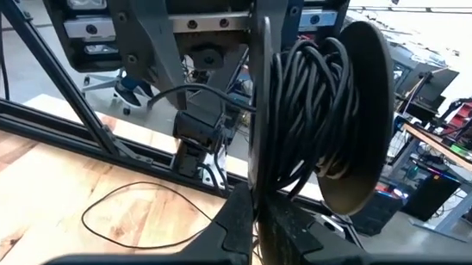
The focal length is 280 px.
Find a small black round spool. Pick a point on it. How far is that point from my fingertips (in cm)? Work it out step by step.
Where the fingertips would meet: at (254, 200), depth ~ 10.9 cm
Small black round spool: at (347, 192), depth ~ 10.9 cm
Forward = object depth - fingertip depth = 10.9 - 10.9 = 0.0 cm
Right of the fingertips ~ 3.7 cm
Down from the fingertips ~ -0.3 cm
Distance = sqrt(forward**2 + right**2 + down**2) = sqrt(0.0**2 + 3.7**2 + (-0.3)**2) = 3.7 cm
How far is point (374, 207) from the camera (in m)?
2.155
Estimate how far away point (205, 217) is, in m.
0.485
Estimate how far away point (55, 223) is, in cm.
36.3
